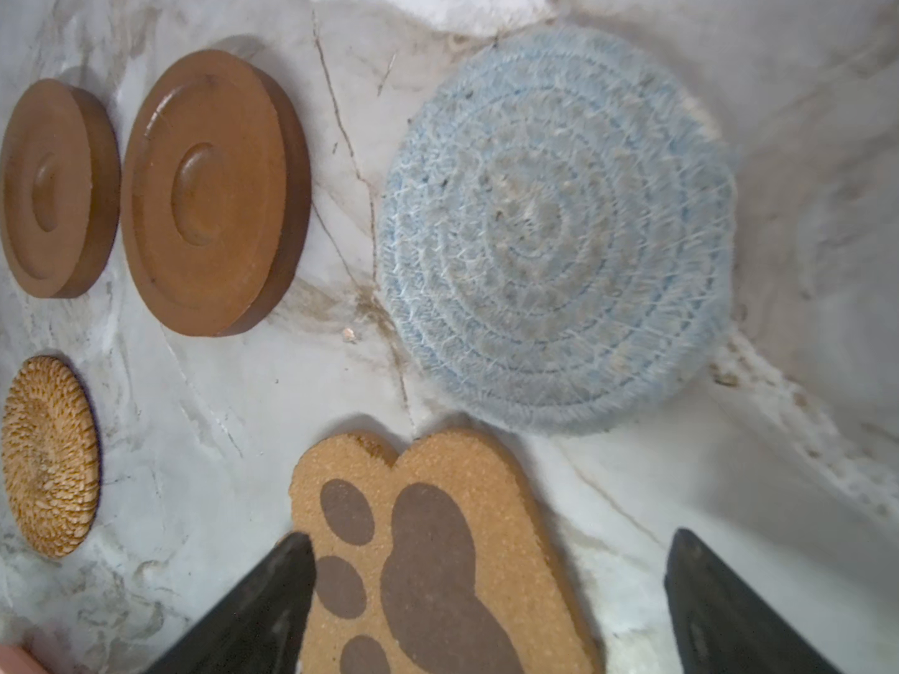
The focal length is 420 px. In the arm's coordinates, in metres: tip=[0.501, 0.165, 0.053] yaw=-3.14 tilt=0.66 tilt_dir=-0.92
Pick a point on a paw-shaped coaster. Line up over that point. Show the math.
Paw-shaped coaster: pixel (443, 607)
Where the gripper would land: (531, 511)
Gap right in the image ~ -0.029 m
Gap up in the image ~ -0.032 m
Image right, in the arm's axes = (cos(yaw), sin(yaw)) = (cos(-3.14), sin(-3.14)) = (-1.000, -0.002)
Image up, in the arm's axes = (-sin(yaw), cos(yaw)) = (0.002, -1.000)
Move = gap right * image right + gap up * image up = -0.029 * (-1.000, -0.002) + (-0.032) * (0.002, -1.000) = (0.029, 0.032) m
Target = tip + move = (0.501, 0.165) + (0.029, 0.032) = (0.530, 0.197) m
Distance to move = sqrt(0.029**2 + 0.032**2) = 0.043 m
Lined up before the move (within 0.02 m)? 0.043 >= 0.02, so no
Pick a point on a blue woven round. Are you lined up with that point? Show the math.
Blue woven round: pixel (555, 211)
Where the gripper would land: (531, 511)
Gap right in the image ~ 0.008 m
Gap up in the image ~ 0.079 m
Image right, in the arm's axes = (cos(yaw), sin(yaw)) = (cos(-3.14), sin(-3.14)) = (-1.000, -0.002)
Image up, in the arm's axes = (-sin(yaw), cos(yaw)) = (0.002, -1.000)
Move = gap right * image right + gap up * image up = 0.008 * (-1.000, -0.002) + 0.079 * (0.002, -1.000) = (-0.008, -0.079) m
Target = tip + move = (0.501, 0.165) + (-0.008, -0.079) = (0.493, 0.086) m
Distance to move = sqrt((-0.008)**2 + (-0.079)**2) = 0.079 m
Lined up (within 0.02 m)? 0.079 >= 0.02, so no
